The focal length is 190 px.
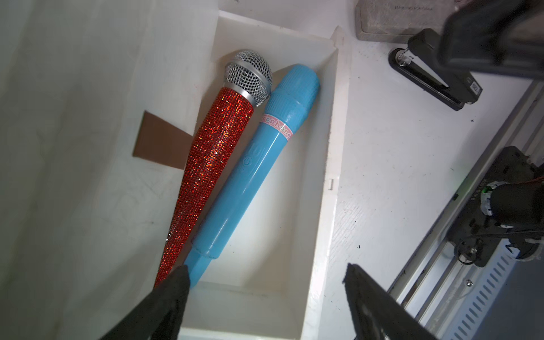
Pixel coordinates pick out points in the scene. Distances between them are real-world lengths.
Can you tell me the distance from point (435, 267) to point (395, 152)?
0.186m

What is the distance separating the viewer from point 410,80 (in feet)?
1.110

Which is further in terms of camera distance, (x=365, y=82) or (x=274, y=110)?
(x=365, y=82)

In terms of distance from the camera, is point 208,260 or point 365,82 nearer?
point 208,260

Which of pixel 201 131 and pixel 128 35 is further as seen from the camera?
pixel 201 131

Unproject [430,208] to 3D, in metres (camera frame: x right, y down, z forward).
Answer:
(0.272, 0.065, 0.320)

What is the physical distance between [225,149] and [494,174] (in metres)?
0.450

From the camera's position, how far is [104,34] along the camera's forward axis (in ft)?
0.226

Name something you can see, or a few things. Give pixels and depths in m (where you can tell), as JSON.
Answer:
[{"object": "red microphone", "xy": [214, 153], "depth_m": 0.182}, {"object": "open drawer", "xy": [331, 177]}]

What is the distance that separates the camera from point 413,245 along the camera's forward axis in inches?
12.26

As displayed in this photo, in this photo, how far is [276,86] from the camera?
0.203 meters

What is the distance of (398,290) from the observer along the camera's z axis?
30.3 centimetres

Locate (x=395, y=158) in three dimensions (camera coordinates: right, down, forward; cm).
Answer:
(21.5, -1.5, 32.3)

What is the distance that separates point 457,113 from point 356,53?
0.206 metres

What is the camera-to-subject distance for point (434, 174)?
0.326m

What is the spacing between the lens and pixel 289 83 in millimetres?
193

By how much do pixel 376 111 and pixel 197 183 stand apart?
12.29 inches

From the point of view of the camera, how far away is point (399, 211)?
31.4 cm
